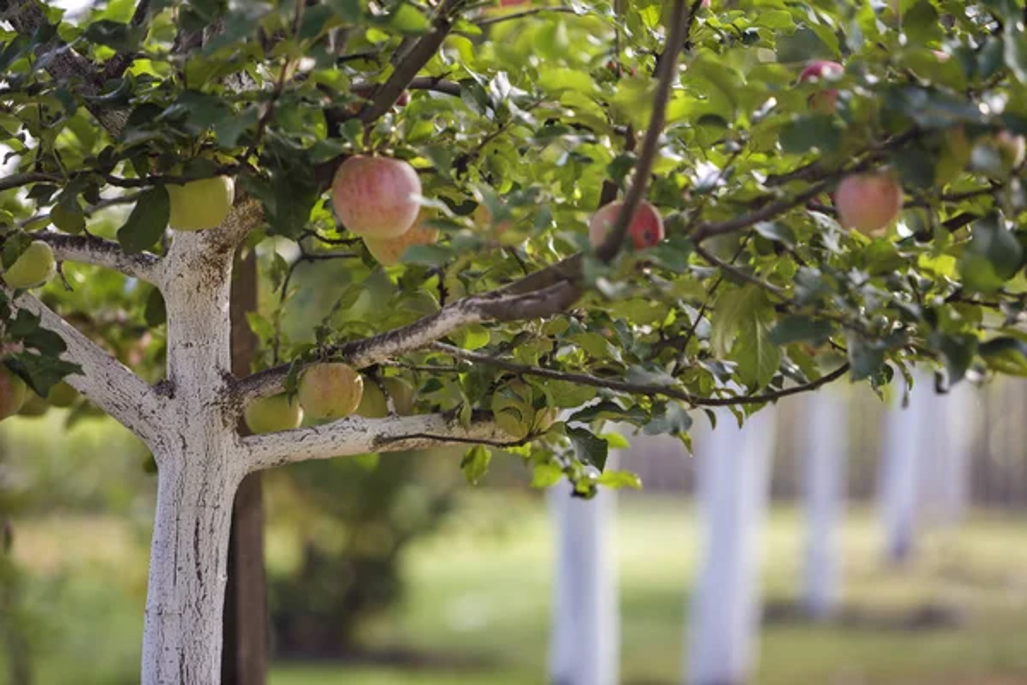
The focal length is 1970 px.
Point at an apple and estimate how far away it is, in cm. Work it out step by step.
Location: (377, 196)
Edges: (332, 184), (420, 208)
Span in the image = √((420 − 332)² + (208 − 184)²) = 91 px
Physical span ≈ 7.5 cm
Distance = focal length × physical span ÷ span in the image = 1970 × 7.5 ÷ 91 = 162.4 cm
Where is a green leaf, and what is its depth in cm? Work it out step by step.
Location: (146, 221)
Edges: (129, 252), (165, 189)
Span in the image = √((165 − 129)² + (252 − 189)²) = 73 px
Physical span ≈ 6.3 cm
Distance = focal length × physical span ÷ span in the image = 1970 × 6.3 ÷ 73 = 170.0 cm
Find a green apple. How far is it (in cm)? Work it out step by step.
Location: (331, 391)
Edges: (298, 394), (363, 386)
Span in the image = √((363 − 298)² + (394 − 386)²) = 65 px
Physical span ≈ 6.1 cm
Distance = focal length × physical span ÷ span in the image = 1970 × 6.1 ÷ 65 = 184.9 cm
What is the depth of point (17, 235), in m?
1.811
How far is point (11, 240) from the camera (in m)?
1.808
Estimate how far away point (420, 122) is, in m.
1.710
